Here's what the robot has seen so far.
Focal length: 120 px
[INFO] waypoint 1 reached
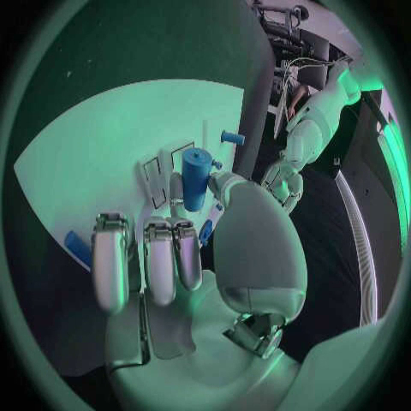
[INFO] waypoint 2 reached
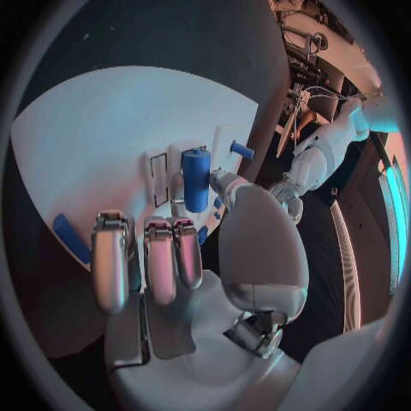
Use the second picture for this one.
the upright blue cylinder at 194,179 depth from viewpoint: 5 in
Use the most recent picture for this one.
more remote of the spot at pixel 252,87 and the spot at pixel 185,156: the spot at pixel 252,87
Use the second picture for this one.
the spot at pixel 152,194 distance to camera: 5 in
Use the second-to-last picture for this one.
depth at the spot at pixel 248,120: 12 in
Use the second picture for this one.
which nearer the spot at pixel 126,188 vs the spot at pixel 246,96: the spot at pixel 126,188
